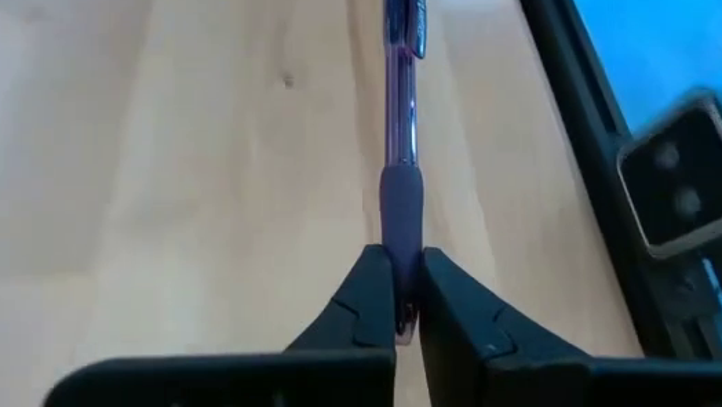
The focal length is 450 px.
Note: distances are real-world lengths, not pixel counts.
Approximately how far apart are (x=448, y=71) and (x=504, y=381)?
18.1 cm

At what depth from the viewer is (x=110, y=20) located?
0.203 meters

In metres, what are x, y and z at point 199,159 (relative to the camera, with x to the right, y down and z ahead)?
(-0.063, -0.017, 0.174)

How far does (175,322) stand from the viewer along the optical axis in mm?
145

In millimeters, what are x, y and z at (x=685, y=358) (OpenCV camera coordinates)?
(111, 53, 150)

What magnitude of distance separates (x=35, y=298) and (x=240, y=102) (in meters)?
0.101

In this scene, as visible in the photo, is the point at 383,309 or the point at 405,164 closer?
the point at 383,309

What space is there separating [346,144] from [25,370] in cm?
13.0

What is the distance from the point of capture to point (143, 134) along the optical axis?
177mm

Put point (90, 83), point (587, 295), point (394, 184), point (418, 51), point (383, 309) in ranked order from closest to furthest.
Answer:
point (383, 309), point (394, 184), point (418, 51), point (587, 295), point (90, 83)

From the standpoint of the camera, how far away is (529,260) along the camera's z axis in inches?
6.60

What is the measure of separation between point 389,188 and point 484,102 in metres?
0.109

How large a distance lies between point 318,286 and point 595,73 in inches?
6.46

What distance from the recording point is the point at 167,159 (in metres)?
0.172

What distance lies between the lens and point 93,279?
0.487ft

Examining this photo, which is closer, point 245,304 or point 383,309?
point 383,309

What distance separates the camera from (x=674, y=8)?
1.439m

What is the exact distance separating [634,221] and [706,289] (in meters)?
0.034

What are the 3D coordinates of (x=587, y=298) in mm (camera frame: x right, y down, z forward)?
(83, 35, 163)

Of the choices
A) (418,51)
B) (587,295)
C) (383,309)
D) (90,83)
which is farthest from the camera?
(90,83)

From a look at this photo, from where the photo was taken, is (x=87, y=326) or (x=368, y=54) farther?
(x=368, y=54)

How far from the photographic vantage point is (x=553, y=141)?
7.67 inches

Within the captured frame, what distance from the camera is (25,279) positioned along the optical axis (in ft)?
0.481
